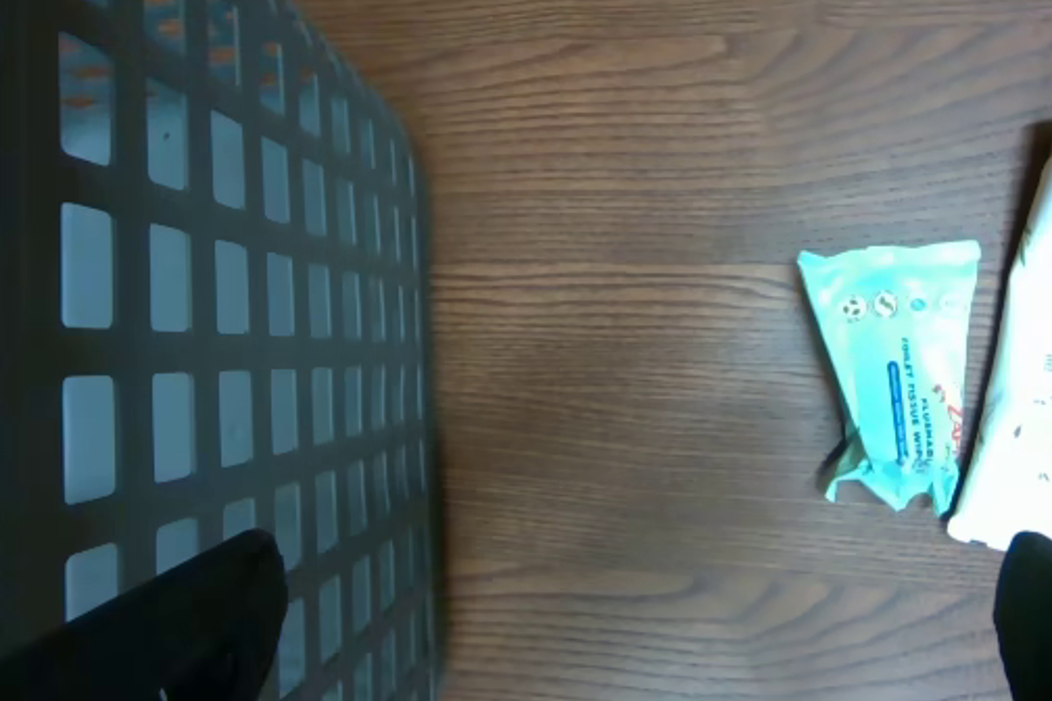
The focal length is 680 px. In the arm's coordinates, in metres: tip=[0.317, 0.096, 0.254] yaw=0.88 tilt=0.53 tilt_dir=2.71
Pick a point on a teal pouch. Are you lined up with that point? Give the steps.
Teal pouch: at (888, 293)
Going straight down, the gripper lands at: (701, 424)
Offset right in the picture ≈ 0.087 m
Offset up in the picture ≈ 0.066 m
Picture right, in the arm's axes = (cos(yaw), sin(yaw)) = (cos(0.88), sin(0.88)) = (0.637, 0.771)
Picture up, in the arm's axes = (-sin(yaw), cos(yaw)) = (-0.771, 0.637)
Move = offset right · picture right + offset up · picture up = 0.087 · (0.637, 0.771) + 0.066 · (-0.771, 0.637) = (0.005, 0.109) m
Goal = tip + move = (0.317, 0.096) + (0.005, 0.109) = (0.322, 0.205) m
Distance to move = √(0.005² + 0.109²) = 0.109 m
Lined up (within 0.02 m)? 0.109 ≥ 0.02, so no
